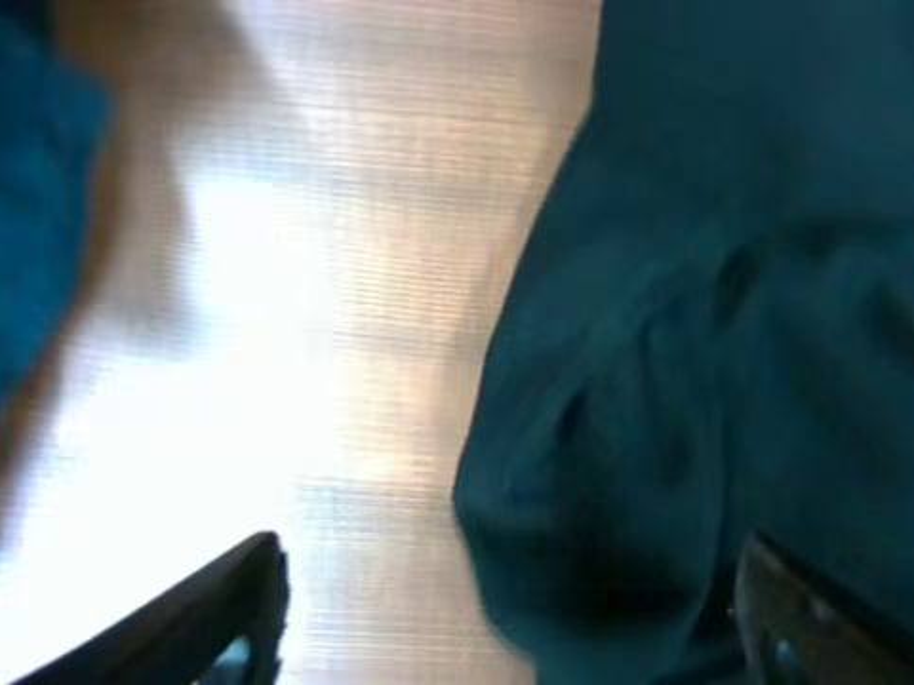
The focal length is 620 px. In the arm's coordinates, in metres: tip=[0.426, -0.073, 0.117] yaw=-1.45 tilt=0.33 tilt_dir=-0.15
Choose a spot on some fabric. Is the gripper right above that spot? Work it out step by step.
Fabric: at (806, 358)
Where the gripper would land: (480, 388)
Offset right in the picture ≈ 0.120 m
Offset up in the picture ≈ 0.012 m
Picture right, in the arm's axes = (cos(yaw), sin(yaw)) = (cos(-1.45), sin(-1.45)) = (0.121, -0.993)
Picture up, in the arm's axes = (-sin(yaw), cos(yaw)) = (0.993, 0.121)
Move = offset right × picture right + offset up × picture up = 0.120 × (0.121, -0.993) + 0.012 × (0.993, 0.121) = (0.026, -0.118) m
New position = tip + move = (0.426, -0.073) + (0.026, -0.118) = (0.452, -0.191) m
Length of the move = √(0.026² + (-0.118)²) = 0.121 m
Lined up (within 0.02 m)? 0.121 ≥ 0.02, so no
